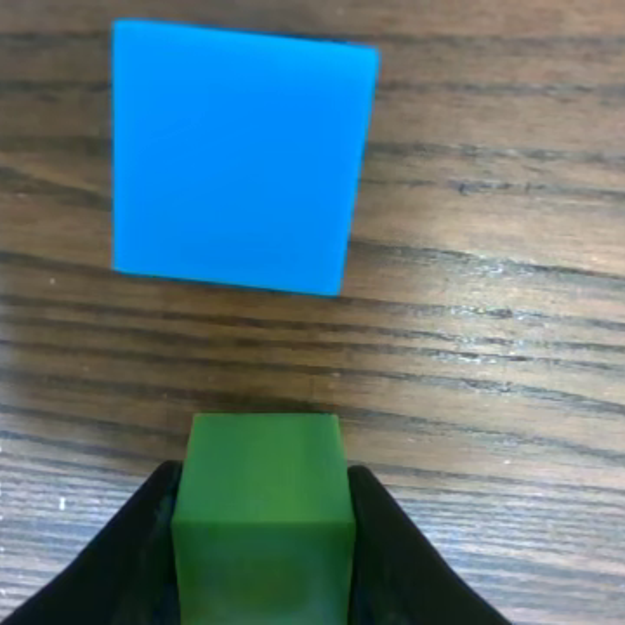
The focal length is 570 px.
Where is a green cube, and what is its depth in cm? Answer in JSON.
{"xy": [261, 521], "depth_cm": 7.7}
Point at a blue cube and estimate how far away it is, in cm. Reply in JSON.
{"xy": [242, 105], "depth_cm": 5.8}
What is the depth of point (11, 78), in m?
0.081
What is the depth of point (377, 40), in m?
0.077
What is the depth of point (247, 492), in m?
0.082
